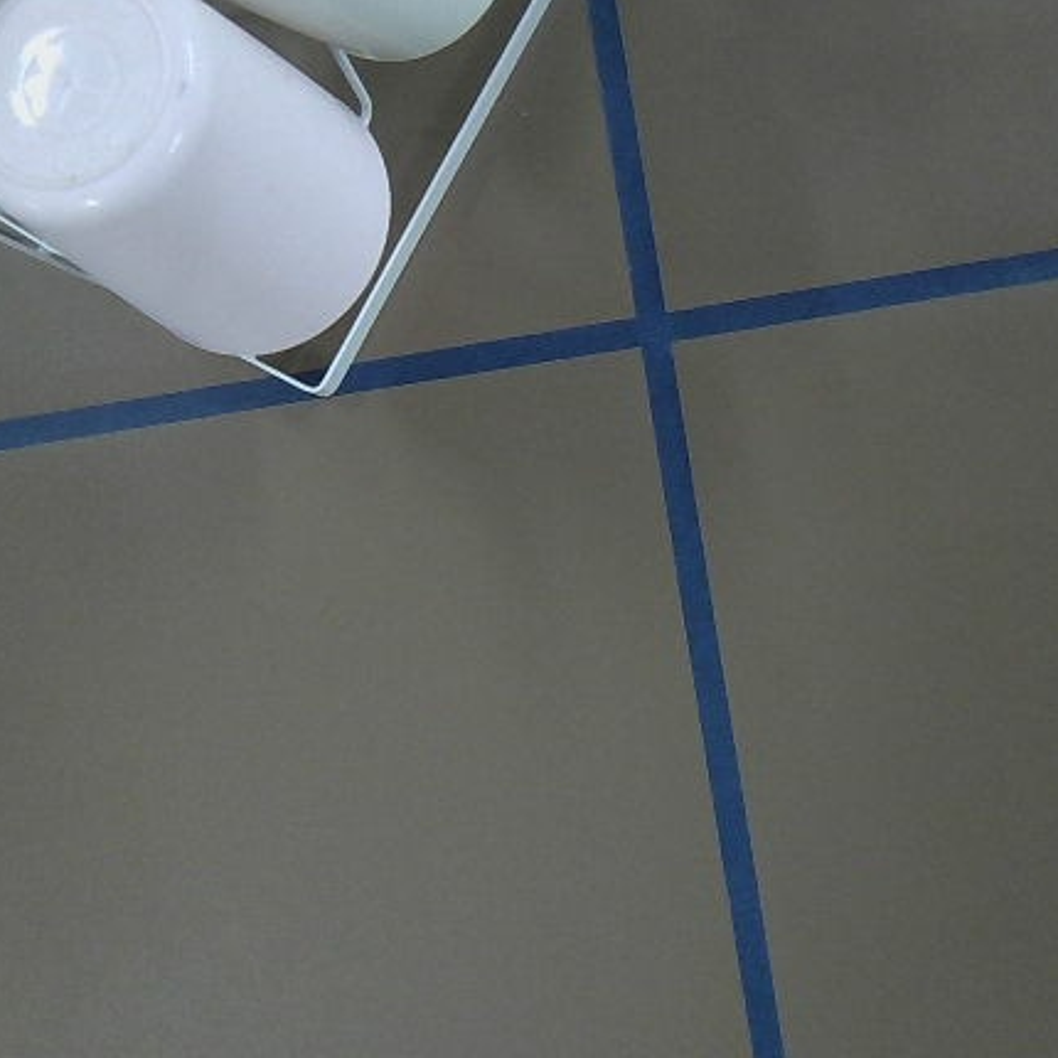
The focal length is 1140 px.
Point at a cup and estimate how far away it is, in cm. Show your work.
Location: (141, 134)
Opposite edges: (89, 273), (253, 39)
Apparent size = sqrt((253 - 89)^2 + (273 - 39)^2) = 286 px
Actual size: about 6.1 cm
Depth = focal length * actual size / apparent size = 1140 * 6.1 / 286 = 24.3 cm
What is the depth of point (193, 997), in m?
0.378
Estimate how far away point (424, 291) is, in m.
0.383
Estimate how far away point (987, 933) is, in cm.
36.3
